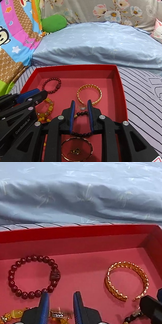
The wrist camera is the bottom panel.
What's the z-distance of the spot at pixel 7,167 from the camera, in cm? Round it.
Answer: Its depth is about 34 centimetres.
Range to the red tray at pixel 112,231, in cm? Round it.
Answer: Depth: 20 centimetres.
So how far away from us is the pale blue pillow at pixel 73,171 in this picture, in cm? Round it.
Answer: 35 centimetres from the camera.
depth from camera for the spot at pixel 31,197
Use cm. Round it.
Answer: It's 30 centimetres away.
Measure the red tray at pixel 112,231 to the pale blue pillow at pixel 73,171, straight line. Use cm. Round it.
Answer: Straight line: 22 centimetres.
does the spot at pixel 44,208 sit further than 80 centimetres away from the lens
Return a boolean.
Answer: false
